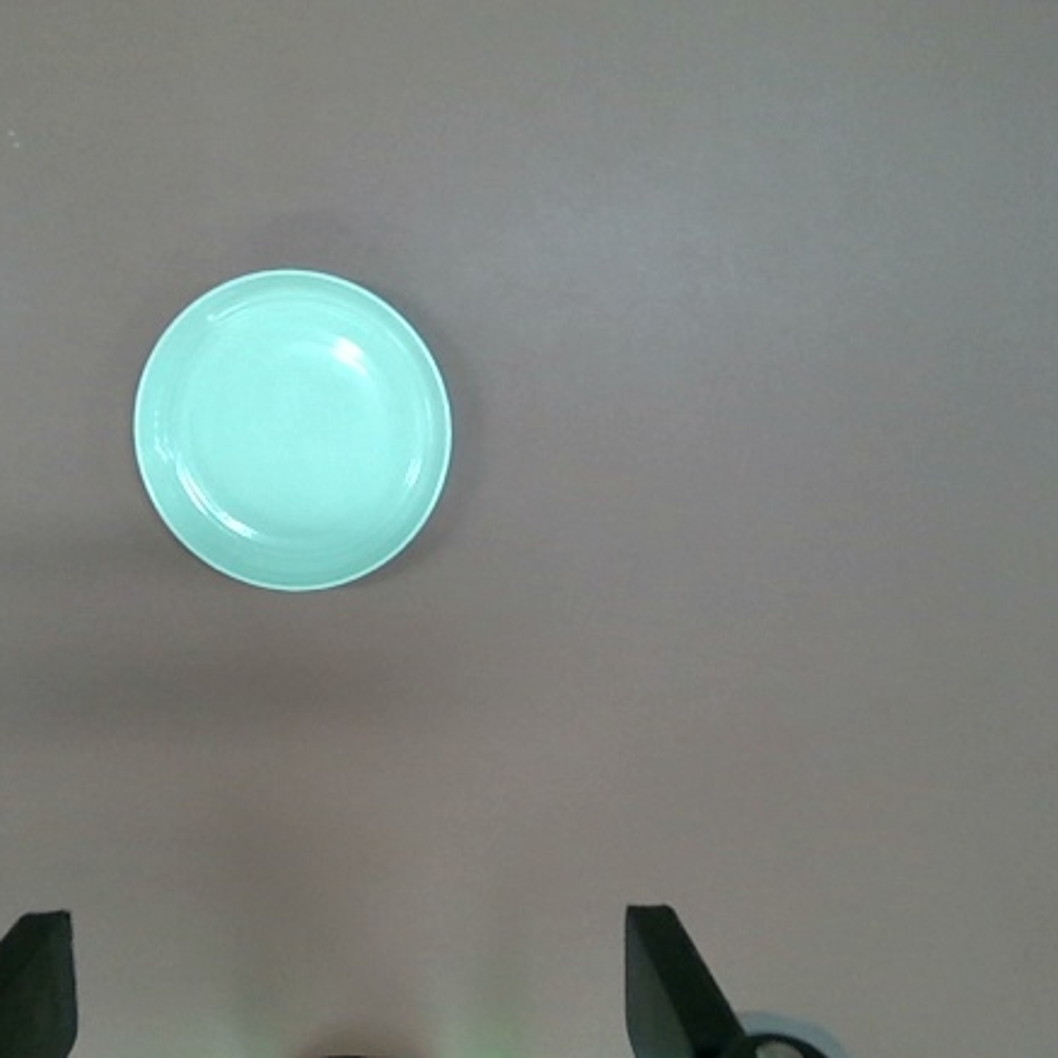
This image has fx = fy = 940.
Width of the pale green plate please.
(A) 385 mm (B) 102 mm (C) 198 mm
(C)

